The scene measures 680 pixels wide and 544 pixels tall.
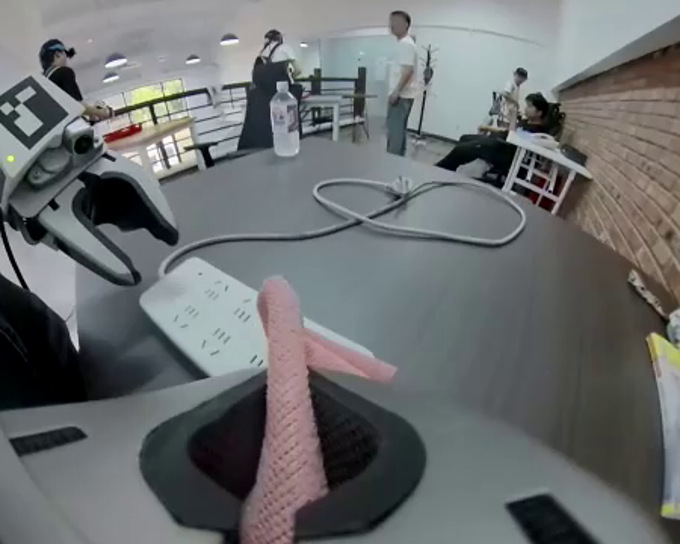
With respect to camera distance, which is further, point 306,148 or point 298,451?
point 306,148

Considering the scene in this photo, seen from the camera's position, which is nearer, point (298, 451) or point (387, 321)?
point (298, 451)

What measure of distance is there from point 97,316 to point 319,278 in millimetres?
286

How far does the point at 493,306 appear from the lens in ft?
0.86

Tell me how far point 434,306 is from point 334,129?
287.9cm

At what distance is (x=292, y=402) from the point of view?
0.259 feet

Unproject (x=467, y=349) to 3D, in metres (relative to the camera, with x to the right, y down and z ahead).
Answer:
(0.130, 0.078, 0.220)

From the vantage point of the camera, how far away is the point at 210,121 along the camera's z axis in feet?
7.87

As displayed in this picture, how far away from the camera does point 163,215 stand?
169mm

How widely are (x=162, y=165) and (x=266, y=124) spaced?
2.42 metres

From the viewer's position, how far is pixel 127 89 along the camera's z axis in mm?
2418

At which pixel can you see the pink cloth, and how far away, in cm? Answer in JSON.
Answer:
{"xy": [281, 367], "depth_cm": 8.9}

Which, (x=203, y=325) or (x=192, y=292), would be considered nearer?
(x=203, y=325)

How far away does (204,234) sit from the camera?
0.31 metres

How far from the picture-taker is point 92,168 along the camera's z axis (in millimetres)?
113

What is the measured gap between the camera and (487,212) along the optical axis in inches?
16.97

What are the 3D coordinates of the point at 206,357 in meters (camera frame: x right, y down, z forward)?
(-0.104, 0.071, 0.157)

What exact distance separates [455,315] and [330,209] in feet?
0.83
